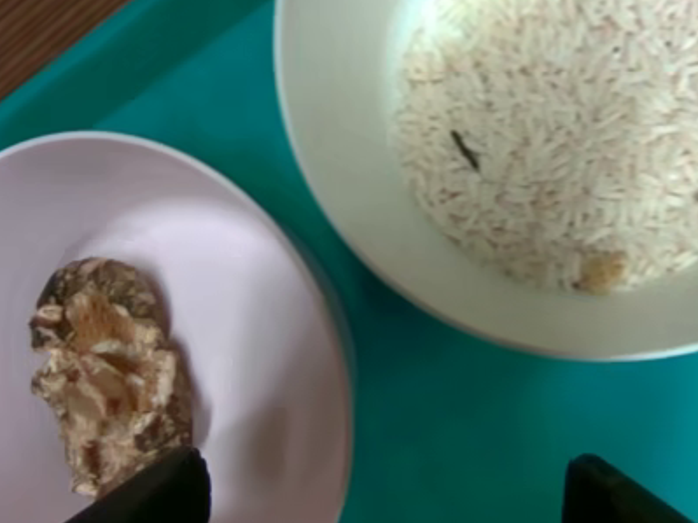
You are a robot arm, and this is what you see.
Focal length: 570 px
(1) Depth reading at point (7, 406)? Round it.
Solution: 0.16 m
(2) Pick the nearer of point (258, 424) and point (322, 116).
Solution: point (322, 116)
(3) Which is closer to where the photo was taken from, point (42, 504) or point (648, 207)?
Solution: point (648, 207)
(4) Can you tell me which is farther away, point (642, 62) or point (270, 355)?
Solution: point (270, 355)
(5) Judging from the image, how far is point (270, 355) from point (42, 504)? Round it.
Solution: 0.07 m
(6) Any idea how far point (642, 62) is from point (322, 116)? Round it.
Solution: 0.07 m
